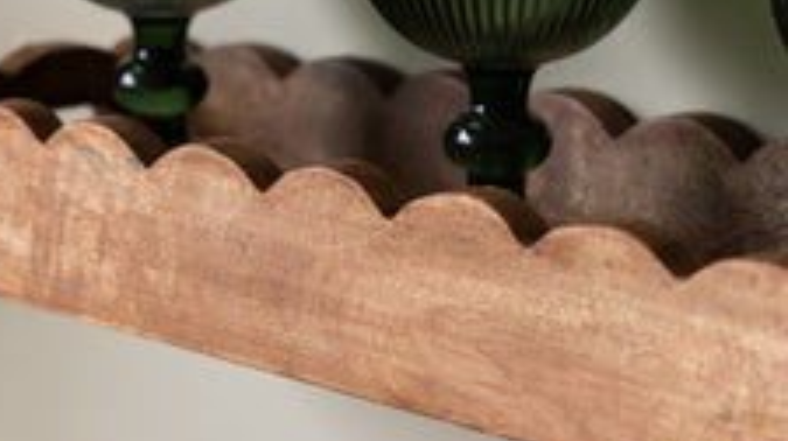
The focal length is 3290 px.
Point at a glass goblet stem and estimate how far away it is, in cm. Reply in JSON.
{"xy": [499, 131], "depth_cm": 88.1}
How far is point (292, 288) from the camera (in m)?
0.833
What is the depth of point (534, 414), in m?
0.785
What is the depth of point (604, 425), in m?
0.770
